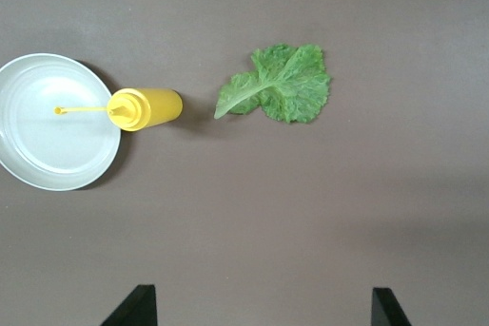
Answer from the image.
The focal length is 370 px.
If I put my fingers on the left side of the yellow squeeze bottle at [147, 107], from the camera's view, are they between the yellow squeeze bottle at [147, 107] and the ruffled green lettuce leaf at [281, 86]?
=> No.
Which half of the picture (right or left) would you mask so that the yellow squeeze bottle at [147, 107] stays visible?
=> Right.
